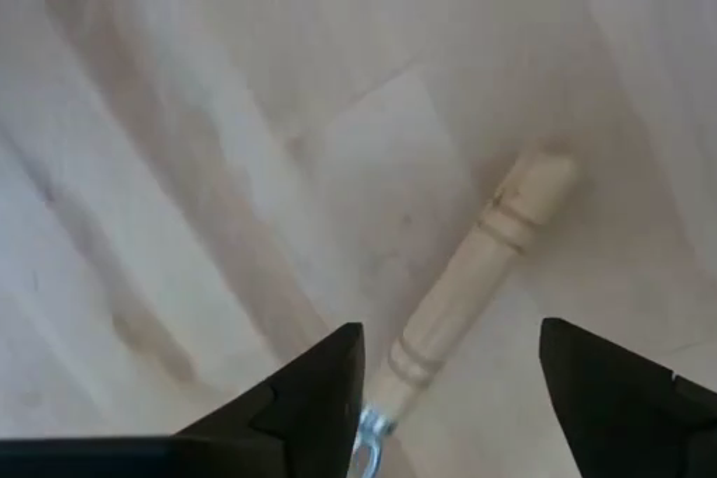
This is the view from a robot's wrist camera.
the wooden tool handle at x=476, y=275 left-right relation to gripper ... right
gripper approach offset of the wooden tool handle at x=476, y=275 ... 27 mm
